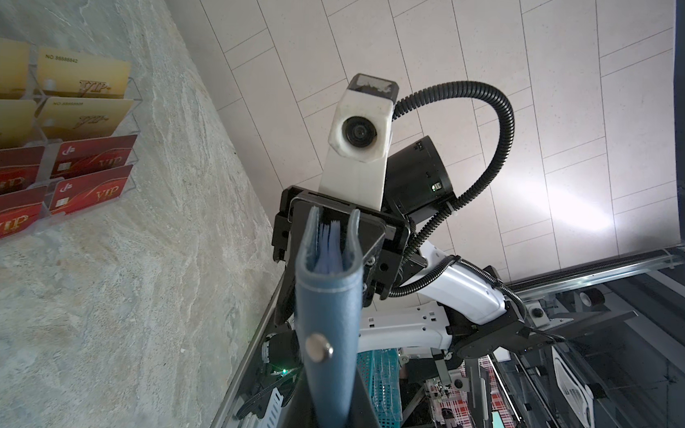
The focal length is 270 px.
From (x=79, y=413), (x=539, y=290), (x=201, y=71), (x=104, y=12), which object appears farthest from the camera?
(x=539, y=290)

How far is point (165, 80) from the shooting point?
1.614 ft

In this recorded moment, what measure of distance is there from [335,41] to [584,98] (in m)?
0.58

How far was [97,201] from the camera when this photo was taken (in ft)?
0.98

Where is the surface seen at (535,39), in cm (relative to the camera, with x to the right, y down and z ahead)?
(41.3, -34.9, 61.8)

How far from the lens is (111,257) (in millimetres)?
304

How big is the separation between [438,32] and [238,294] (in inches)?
26.21

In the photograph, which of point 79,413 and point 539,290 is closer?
point 79,413

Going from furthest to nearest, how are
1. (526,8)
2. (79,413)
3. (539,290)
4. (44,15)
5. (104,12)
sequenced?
(539,290)
(526,8)
(104,12)
(44,15)
(79,413)

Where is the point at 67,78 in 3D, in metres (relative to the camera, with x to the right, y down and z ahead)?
(-0.236, -0.109, 0.225)

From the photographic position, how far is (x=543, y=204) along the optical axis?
0.74 metres

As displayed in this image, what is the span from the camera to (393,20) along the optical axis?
0.62 m

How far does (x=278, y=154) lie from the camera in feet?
2.38

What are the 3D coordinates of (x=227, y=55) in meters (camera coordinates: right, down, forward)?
(-0.281, -0.357, 0.657)

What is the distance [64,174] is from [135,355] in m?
0.20

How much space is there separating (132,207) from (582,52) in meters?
0.89

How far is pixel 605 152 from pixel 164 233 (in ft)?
3.12

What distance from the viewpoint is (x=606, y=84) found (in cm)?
64.0

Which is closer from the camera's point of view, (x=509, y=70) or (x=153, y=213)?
(x=153, y=213)

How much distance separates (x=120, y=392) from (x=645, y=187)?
1.09 m

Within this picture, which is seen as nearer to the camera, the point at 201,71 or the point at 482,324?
the point at 482,324

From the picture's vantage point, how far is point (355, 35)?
630mm

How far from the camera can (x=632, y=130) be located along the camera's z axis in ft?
2.19
